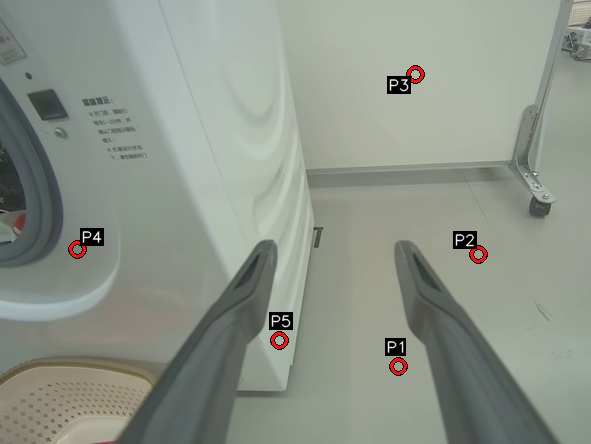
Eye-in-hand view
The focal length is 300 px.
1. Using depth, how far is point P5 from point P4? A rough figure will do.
287 mm
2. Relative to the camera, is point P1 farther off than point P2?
No
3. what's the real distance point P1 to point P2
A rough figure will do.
360 mm
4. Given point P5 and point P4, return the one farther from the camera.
Point P5
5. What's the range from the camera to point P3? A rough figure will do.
759 mm
